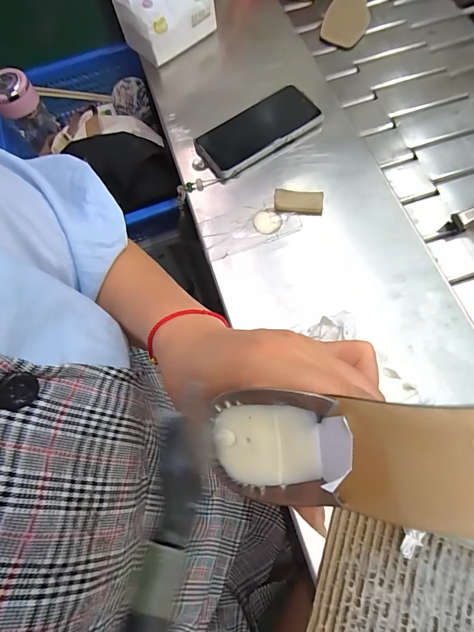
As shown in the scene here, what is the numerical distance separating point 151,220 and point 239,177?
204 millimetres

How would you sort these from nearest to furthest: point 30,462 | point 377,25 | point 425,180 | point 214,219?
point 30,462 → point 214,219 → point 425,180 → point 377,25

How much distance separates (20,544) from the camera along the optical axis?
0.163 metres

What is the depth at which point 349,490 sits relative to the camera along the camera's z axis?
0.409 feet

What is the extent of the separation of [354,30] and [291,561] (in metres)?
0.847

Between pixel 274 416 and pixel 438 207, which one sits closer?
pixel 274 416

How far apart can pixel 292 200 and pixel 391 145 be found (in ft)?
0.725

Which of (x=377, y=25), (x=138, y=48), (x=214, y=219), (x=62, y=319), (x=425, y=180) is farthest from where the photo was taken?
(x=377, y=25)

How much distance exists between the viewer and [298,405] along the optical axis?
0.130m

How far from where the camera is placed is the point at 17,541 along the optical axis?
16.2 centimetres

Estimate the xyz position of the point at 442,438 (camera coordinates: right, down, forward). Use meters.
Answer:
(0.066, 0.039, 0.110)

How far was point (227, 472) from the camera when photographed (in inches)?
5.72

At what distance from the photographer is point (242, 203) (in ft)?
1.469

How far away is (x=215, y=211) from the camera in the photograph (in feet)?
1.459

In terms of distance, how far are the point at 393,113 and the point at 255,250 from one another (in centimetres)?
34.4

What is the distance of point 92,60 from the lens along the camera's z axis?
0.662 m

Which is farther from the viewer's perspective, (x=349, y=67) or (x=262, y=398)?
(x=349, y=67)

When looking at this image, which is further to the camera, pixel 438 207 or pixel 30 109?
pixel 30 109

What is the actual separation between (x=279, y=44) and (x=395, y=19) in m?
0.257

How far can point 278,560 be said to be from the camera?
443mm

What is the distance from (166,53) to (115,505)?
0.599 meters

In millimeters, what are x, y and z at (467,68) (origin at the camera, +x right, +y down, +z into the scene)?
(380, -406, 574)

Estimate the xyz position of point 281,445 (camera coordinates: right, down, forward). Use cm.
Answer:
(1.8, 5.2, 13.7)
